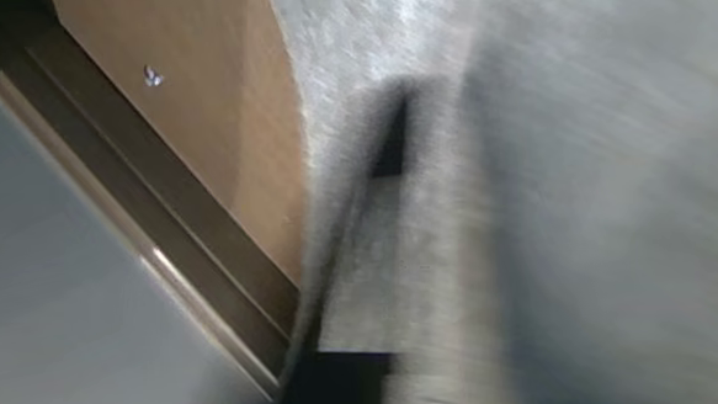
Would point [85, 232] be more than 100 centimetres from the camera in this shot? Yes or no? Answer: No
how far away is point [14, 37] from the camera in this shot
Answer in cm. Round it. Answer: Approx. 60 centimetres
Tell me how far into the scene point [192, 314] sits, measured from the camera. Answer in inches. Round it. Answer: Approx. 23 inches
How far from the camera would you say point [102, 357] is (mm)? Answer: Approx. 571 millimetres
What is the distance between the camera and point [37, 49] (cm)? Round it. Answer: Approx. 60 centimetres
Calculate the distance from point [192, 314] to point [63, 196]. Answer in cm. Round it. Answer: Approx. 12 centimetres
